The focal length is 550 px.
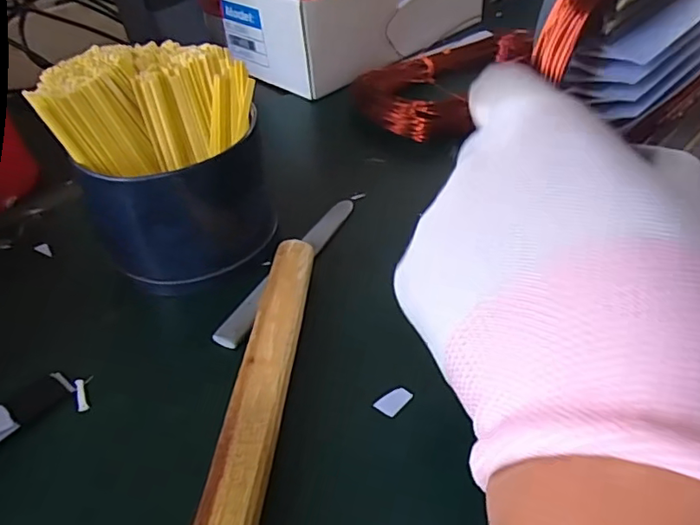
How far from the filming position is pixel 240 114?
0.30 metres

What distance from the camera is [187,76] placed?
0.992 feet

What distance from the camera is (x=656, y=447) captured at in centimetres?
11.3

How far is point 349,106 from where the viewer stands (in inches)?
17.56

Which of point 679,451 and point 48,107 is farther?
point 48,107

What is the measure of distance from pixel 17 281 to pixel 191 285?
0.11m

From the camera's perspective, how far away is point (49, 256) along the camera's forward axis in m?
0.34

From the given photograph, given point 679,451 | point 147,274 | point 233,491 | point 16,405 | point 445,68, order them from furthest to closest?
point 445,68, point 147,274, point 16,405, point 233,491, point 679,451

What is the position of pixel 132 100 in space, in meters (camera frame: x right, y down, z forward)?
(-0.114, -0.085, 0.290)

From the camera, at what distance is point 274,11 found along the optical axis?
445 mm

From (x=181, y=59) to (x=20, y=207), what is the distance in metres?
0.17

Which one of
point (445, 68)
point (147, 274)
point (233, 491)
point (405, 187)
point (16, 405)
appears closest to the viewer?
point (233, 491)

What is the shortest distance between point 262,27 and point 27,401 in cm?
34.6

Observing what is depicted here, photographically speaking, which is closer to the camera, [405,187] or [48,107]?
[48,107]

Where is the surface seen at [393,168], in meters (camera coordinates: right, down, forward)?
(0.033, -0.071, 0.420)

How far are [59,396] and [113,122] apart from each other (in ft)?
0.44

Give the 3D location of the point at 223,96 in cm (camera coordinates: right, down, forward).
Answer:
(-7.0, -9.2, 30.6)

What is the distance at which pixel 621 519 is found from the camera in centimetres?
11.4

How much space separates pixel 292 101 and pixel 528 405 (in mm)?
400

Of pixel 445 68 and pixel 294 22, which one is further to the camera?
pixel 445 68

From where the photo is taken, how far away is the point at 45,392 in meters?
0.26

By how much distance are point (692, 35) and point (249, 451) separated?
22.5 centimetres

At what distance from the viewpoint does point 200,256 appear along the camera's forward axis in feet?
1.00
